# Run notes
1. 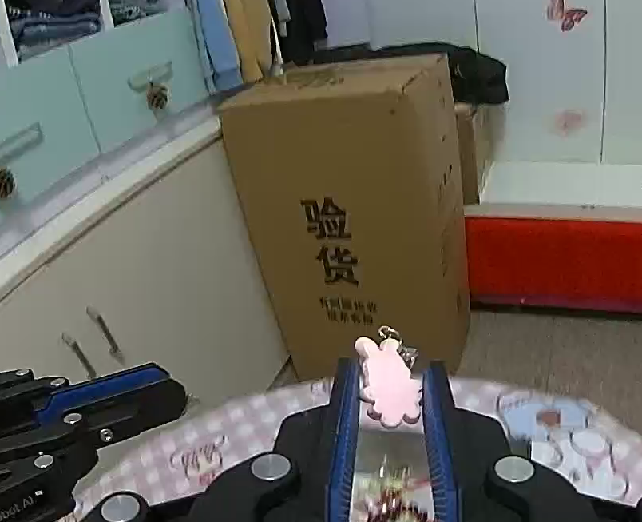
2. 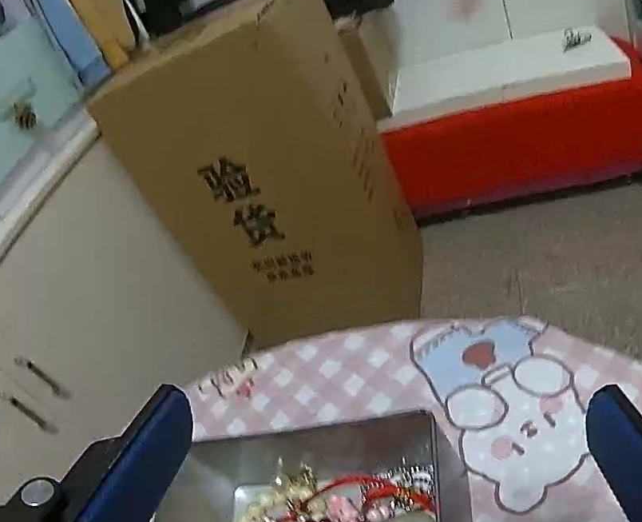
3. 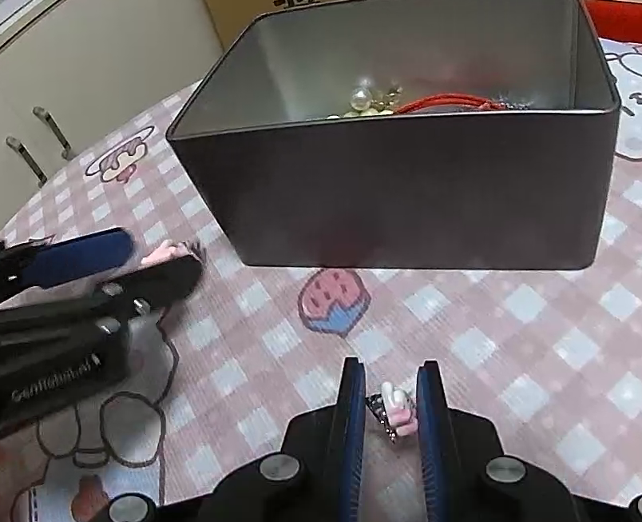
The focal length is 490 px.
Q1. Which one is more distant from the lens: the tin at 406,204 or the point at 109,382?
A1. The tin at 406,204

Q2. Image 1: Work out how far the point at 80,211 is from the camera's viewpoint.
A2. Approximately 824 mm

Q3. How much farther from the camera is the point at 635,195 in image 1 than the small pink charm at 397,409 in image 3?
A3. 1004 mm

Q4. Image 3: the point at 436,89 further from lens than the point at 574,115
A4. Yep

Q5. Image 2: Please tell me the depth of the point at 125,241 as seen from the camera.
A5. Approximately 975 mm

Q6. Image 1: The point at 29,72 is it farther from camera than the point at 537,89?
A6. Nope

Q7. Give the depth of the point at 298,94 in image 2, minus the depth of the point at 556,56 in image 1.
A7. -455 mm

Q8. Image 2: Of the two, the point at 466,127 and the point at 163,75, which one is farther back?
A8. The point at 466,127

